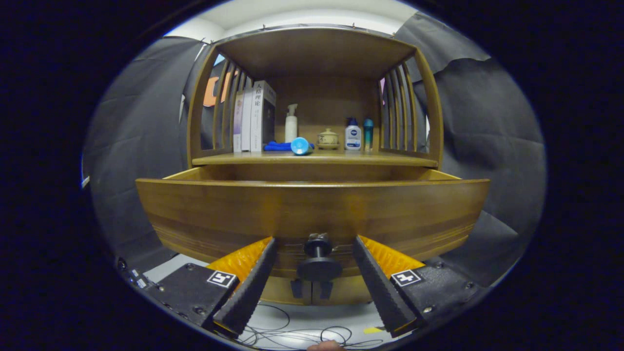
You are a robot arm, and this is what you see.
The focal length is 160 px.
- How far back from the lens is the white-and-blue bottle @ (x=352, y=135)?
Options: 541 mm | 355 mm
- 541 mm
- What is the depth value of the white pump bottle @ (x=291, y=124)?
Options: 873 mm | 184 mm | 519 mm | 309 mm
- 519 mm
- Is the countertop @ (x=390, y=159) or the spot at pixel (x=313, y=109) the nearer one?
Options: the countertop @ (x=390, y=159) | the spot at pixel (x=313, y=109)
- the countertop @ (x=390, y=159)
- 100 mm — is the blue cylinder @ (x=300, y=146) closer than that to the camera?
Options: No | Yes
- No
